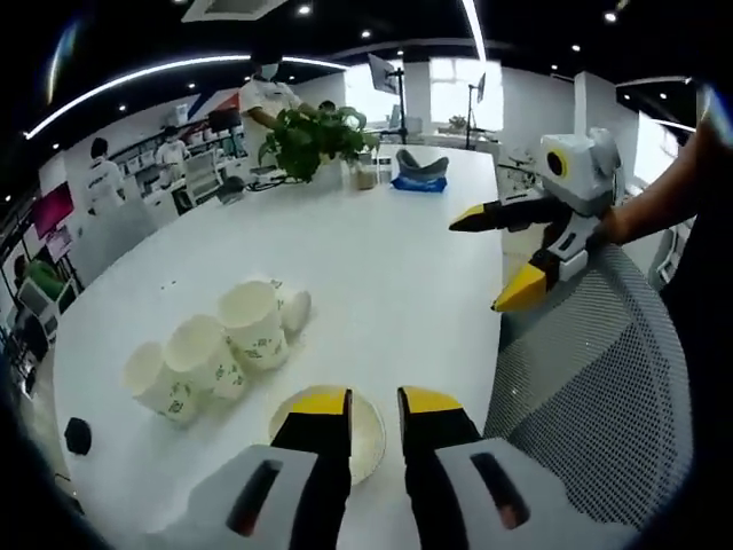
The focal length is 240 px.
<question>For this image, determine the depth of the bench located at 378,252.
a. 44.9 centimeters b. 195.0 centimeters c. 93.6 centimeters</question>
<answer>a.</answer>
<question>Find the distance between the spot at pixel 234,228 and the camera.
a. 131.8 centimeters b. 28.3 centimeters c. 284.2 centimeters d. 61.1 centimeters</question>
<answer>d.</answer>
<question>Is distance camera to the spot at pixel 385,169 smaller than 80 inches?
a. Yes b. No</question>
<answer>a.</answer>
